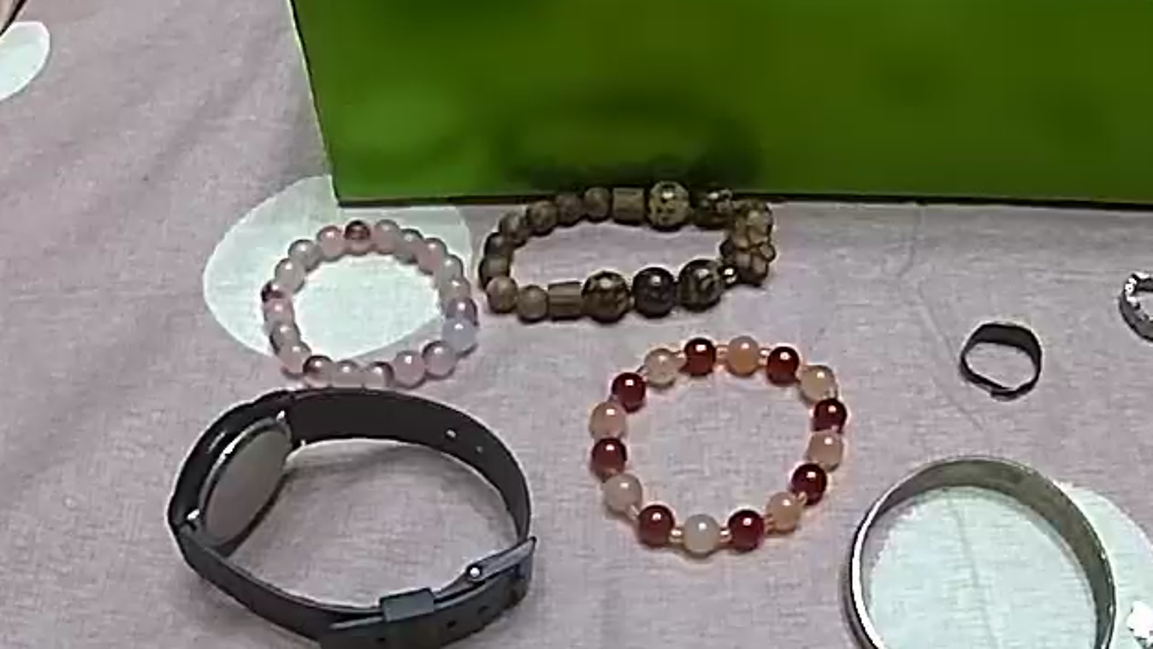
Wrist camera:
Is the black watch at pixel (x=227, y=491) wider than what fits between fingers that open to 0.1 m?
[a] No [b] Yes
[a] No
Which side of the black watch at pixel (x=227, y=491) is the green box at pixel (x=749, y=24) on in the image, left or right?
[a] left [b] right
[b] right
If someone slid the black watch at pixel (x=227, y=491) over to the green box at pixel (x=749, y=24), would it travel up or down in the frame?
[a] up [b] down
[a] up
